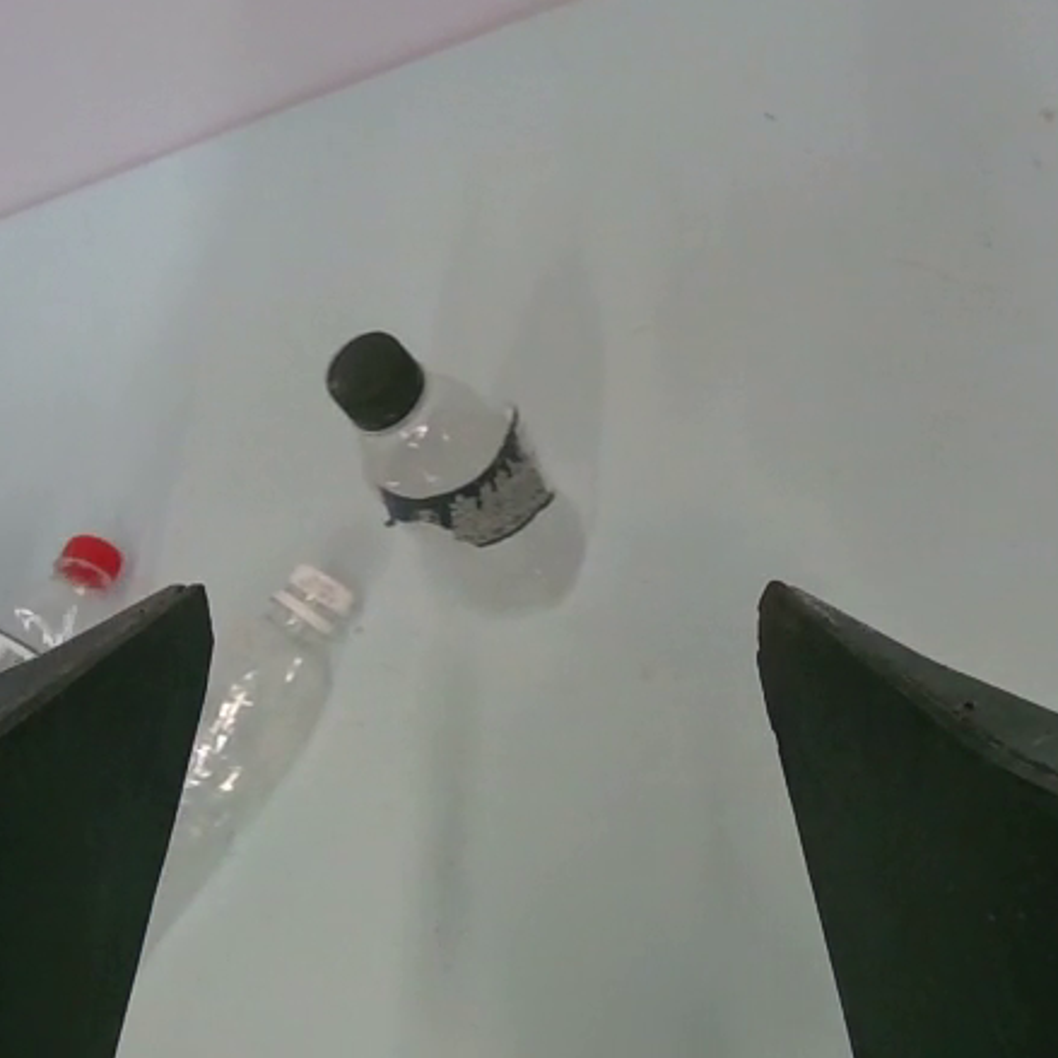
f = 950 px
(1) Scanning the photo from top to bottom, do you reach the red cap at pixel (87, 557) before the black cap at pixel (372, 377)?
Solution: no
(2) If the arm on the image's right takes whichever of the two is further right, which does it take, the red cap at pixel (87, 557) or the labelled bottle at pixel (454, 468)?
Solution: the labelled bottle
(3) Which of the black cap at pixel (372, 377) or the labelled bottle at pixel (454, 468) would be the wrong answer to 'which is bigger in real life?'
Solution: the black cap
(4) Which would take fewer copies to span the length of a table: the labelled bottle at pixel (454, 468) or the black cap at pixel (372, 377)?
Solution: the labelled bottle
(5) If the robot clears objects from right to left in the image, which does it pick first, the red cap at pixel (87, 557) or the black cap at pixel (372, 377)?
Solution: the black cap
